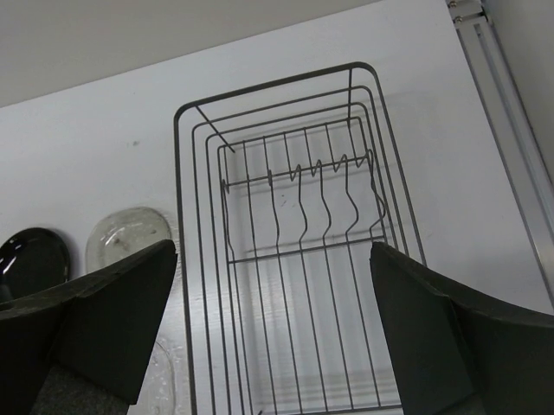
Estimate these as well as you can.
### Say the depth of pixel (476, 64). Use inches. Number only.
19.0

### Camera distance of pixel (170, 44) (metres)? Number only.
0.555

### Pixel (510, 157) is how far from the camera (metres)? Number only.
0.443

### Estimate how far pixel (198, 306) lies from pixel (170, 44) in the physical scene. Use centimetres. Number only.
42.0

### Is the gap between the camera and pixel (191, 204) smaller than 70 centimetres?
Yes

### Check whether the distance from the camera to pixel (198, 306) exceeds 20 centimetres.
Yes

